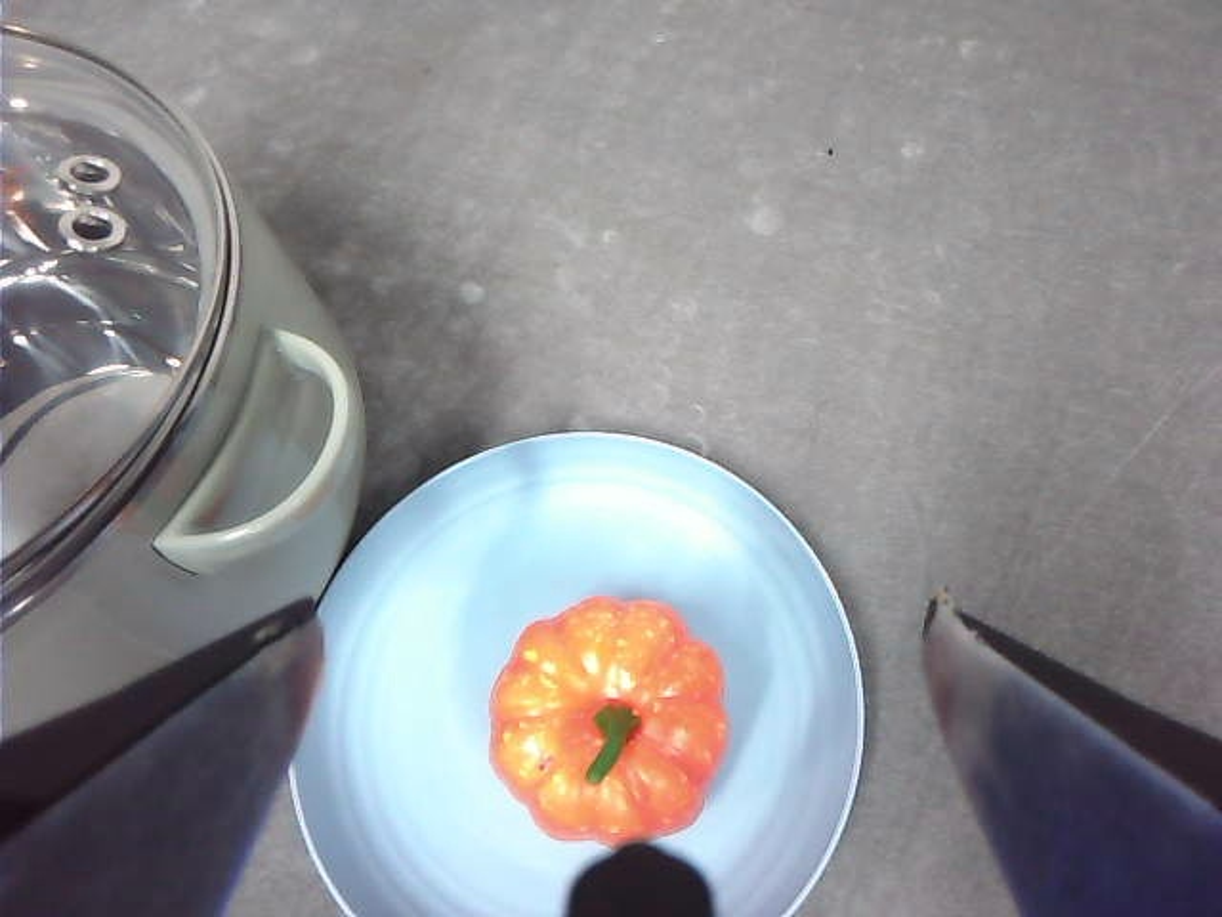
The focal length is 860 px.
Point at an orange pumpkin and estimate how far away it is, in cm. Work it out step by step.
Position in the image: (608, 715)
Edges: (609, 598), (609, 843)
Size in the image = 843 - 598 = 245 px
Real size: about 7.3 cm
Depth = focal length * real size / size in the image = 860 * 7.3 / 245 = 25.6 cm
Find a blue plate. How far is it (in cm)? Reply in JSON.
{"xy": [545, 524], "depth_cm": 34.9}
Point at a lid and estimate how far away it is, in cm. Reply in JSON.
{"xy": [111, 230], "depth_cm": 31.6}
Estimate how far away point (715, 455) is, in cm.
36.4
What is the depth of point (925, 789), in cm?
30.6
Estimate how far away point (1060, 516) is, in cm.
34.6
